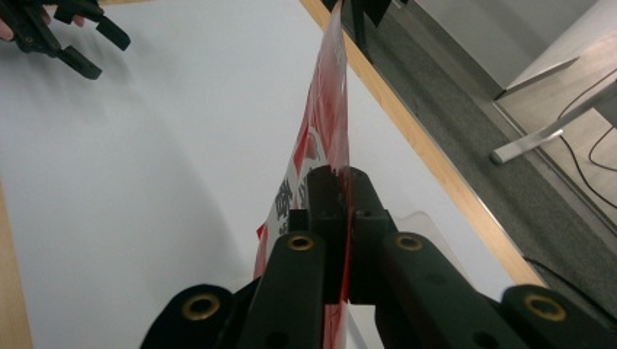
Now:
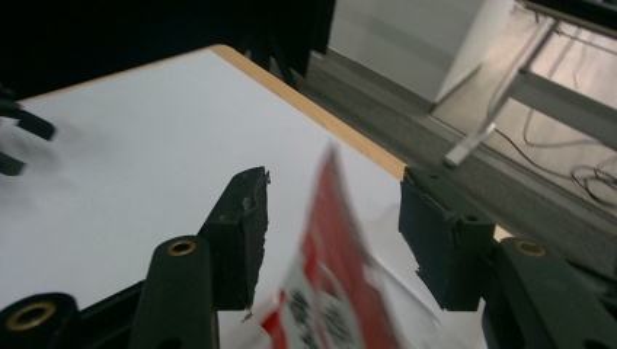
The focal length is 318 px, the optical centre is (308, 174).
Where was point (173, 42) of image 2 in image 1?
out of view
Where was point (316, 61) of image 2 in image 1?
[393, 10]
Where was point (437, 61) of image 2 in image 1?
[526, 45]
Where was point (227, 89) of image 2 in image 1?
[296, 36]
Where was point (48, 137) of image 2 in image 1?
[124, 48]
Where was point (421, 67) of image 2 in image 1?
[505, 47]
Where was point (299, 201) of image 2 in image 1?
hidden
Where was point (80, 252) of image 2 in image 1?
[135, 167]
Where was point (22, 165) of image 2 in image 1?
[100, 71]
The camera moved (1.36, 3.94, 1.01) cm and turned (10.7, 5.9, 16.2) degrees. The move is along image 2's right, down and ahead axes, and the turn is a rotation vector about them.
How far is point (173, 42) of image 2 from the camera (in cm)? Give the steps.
Match in image 1: out of view, so can't triangulate
Estimated depth ≈ 105.4 cm
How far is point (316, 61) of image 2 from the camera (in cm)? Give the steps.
Match in image 1: (393, 10)
Lens distortion: small
Without the rotation = (393, 10) rotated by (-10.7, -5.9, -16.2) degrees = (318, 70)
Parallax in y = 70 - 61 = 9 px, too small to triangulate
Estimated depth ≈ 197.4 cm
